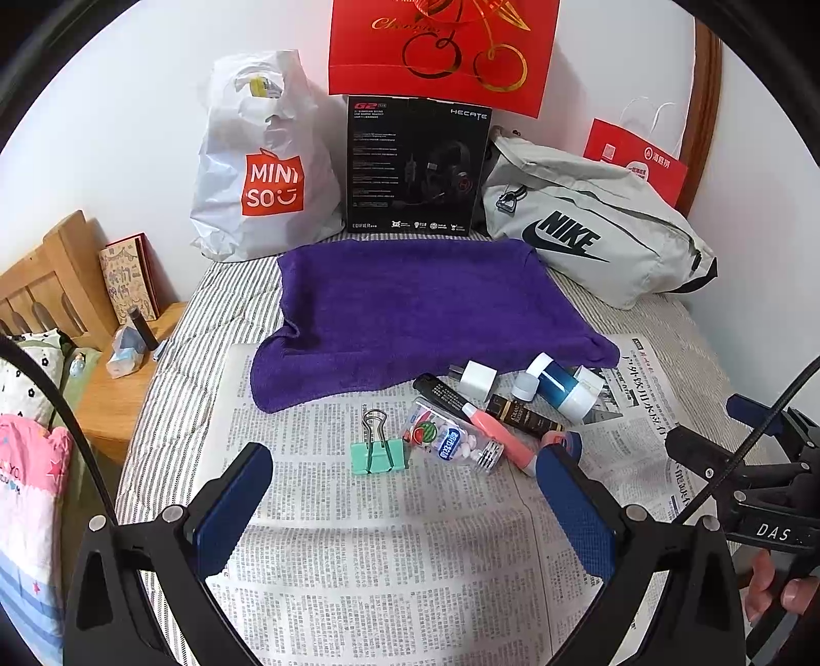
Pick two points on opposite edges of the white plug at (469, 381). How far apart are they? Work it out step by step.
Physical size ≈ 3.1 cm
Opposite edges: (464, 394), (477, 363)
Apparent size = √((477 - 464)² + (394 - 363)²) = 34 px
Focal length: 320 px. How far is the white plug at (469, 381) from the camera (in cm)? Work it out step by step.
Distance = focal length × physical size / apparent size = 320 × 3.1 / 34 = 29.2 cm
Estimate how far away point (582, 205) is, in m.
0.39
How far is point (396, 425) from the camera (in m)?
0.27
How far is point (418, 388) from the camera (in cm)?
29.1
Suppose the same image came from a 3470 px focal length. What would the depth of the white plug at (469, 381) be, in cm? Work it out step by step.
Distance = focal length × physical size / apparent size = 3470 × 3.1 / 34 = 316.4 cm
